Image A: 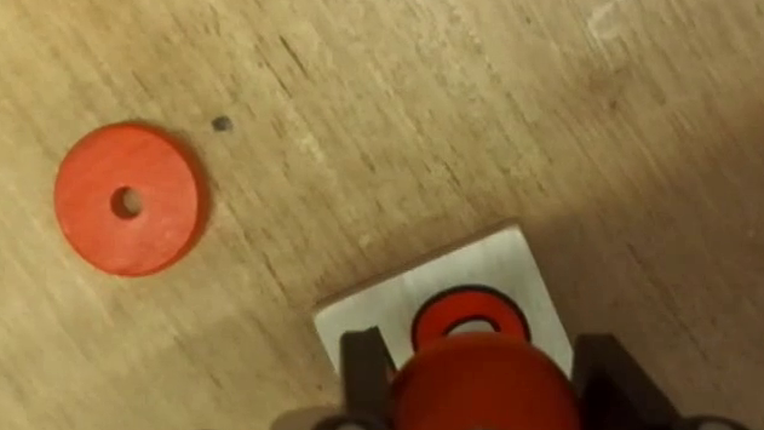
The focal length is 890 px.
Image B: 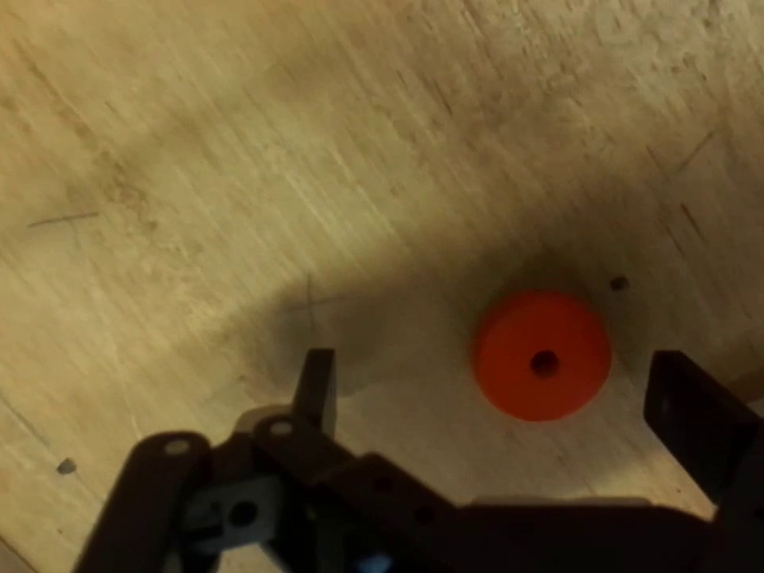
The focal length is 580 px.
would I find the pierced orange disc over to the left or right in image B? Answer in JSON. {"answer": "right"}
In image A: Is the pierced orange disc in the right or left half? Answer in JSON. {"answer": "left"}
